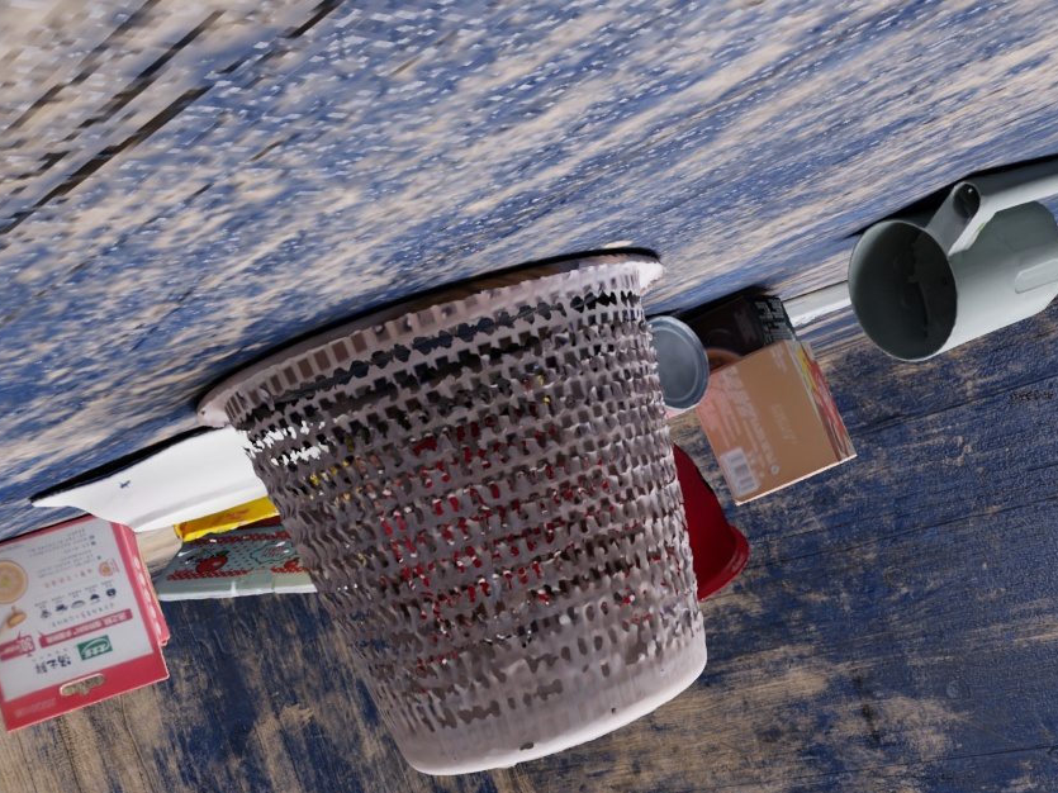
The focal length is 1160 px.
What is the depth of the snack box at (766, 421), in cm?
82.4
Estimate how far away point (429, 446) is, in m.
0.804
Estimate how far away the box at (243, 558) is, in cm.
101.3
